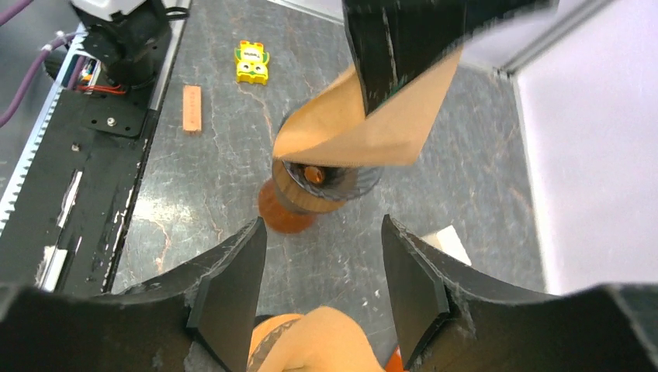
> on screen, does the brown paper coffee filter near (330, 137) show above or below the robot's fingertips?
above
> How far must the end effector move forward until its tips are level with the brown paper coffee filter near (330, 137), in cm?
8.2
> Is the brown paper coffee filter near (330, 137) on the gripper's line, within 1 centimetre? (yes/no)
no
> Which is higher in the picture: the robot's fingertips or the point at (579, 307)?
the robot's fingertips
